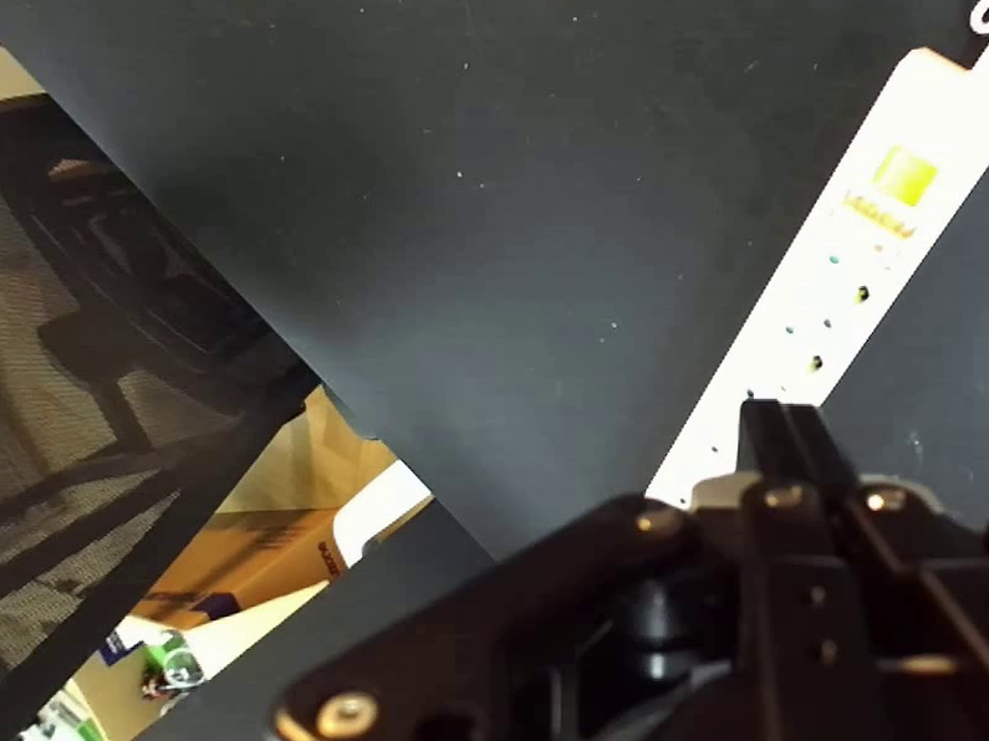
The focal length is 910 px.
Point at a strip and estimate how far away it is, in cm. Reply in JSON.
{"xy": [783, 325], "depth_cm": 43.4}
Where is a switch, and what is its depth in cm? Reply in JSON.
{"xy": [907, 177], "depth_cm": 37.3}
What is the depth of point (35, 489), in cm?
73.7
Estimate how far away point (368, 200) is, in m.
0.56
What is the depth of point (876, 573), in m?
0.12
